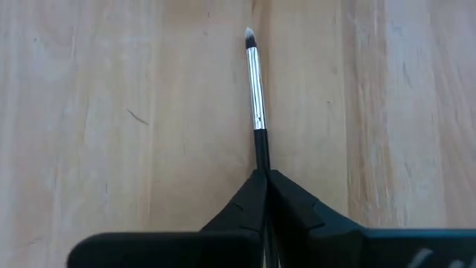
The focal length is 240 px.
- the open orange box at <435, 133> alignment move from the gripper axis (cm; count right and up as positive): no open orange box visible
